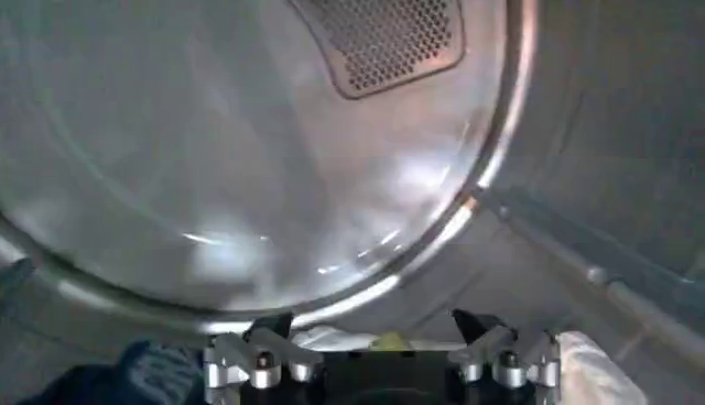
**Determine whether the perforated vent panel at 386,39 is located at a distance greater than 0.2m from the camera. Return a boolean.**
True

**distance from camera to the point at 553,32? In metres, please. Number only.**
0.386

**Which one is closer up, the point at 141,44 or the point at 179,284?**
point at 141,44

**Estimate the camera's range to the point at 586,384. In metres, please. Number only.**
0.286

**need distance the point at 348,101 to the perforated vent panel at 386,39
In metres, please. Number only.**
0.082

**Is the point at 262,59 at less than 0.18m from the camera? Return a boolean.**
False

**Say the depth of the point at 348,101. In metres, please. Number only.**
0.443

